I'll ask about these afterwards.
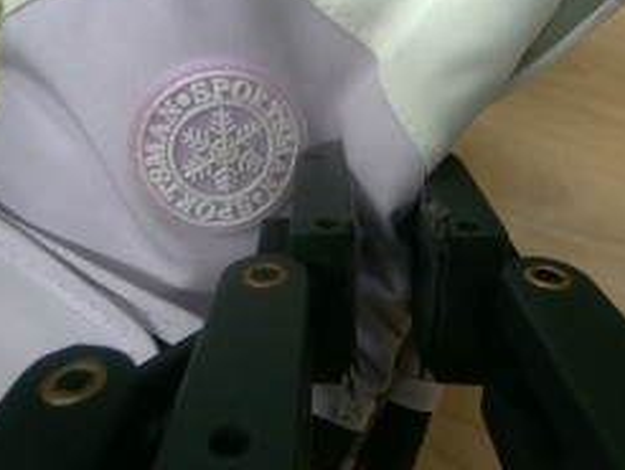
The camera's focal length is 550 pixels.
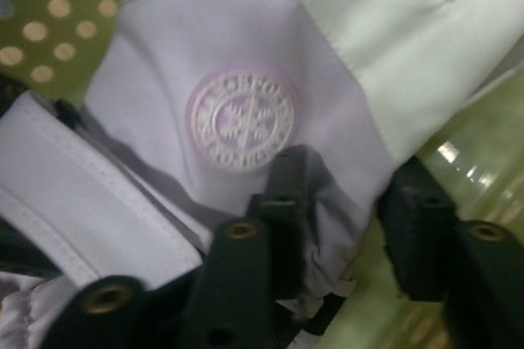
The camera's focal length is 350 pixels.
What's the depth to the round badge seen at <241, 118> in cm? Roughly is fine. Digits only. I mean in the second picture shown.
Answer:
9
